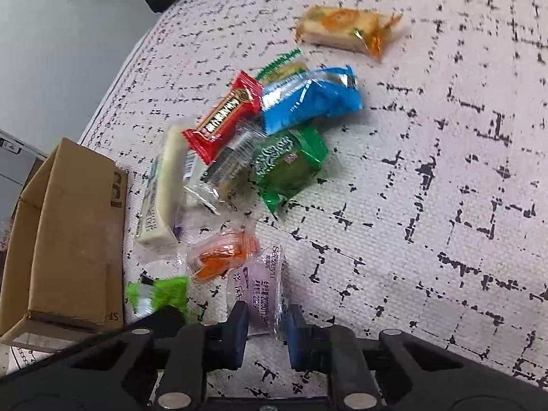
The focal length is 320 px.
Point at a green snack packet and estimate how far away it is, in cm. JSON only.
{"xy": [286, 163], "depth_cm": 17.6}
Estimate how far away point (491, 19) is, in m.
0.15
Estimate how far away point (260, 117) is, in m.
0.21
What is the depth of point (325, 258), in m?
0.17
